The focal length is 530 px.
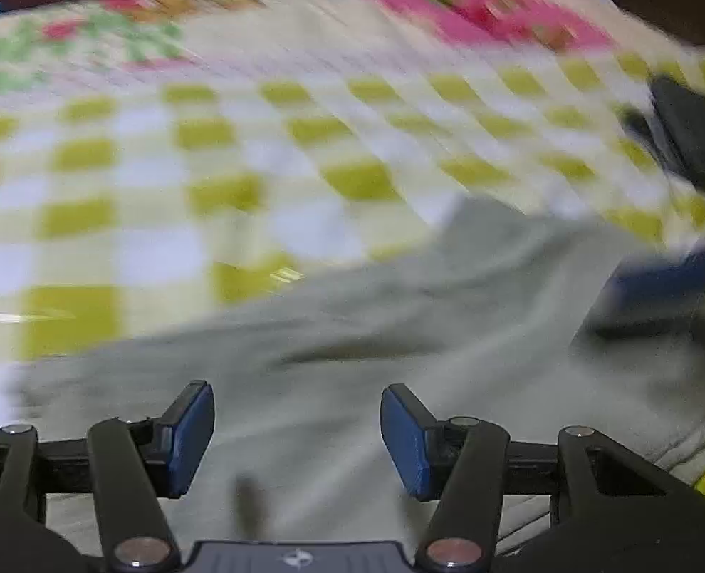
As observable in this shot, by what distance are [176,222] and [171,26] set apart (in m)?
0.611

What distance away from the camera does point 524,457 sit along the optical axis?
0.096m

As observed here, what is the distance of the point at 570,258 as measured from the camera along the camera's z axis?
34.9cm

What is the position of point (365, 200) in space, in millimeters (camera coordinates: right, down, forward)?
(10, -65, 398)

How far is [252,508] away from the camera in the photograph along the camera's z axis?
16.9 cm

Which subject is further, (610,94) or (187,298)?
(610,94)

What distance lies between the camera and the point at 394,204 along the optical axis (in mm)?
399

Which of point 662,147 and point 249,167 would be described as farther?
point 662,147

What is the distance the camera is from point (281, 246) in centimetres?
33.6

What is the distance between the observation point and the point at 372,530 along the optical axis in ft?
0.570

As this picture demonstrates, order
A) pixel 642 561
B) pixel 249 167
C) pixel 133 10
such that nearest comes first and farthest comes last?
pixel 642 561 → pixel 249 167 → pixel 133 10

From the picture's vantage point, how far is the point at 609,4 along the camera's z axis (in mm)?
881

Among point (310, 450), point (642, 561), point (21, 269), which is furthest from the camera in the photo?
point (21, 269)

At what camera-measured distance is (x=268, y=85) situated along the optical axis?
592 millimetres

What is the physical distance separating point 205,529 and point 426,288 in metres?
0.197

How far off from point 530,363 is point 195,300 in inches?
7.30

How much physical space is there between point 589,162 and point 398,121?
0.207m

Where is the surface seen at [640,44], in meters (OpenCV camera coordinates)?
(0.512, -0.410, 0.756)

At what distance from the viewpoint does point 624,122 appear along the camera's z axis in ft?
1.953

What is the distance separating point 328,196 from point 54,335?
22.5 centimetres

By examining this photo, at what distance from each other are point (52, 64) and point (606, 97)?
2.605 feet

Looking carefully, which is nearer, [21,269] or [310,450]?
[310,450]

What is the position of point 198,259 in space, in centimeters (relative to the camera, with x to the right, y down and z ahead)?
(-9.4, -1.7, 31.6)
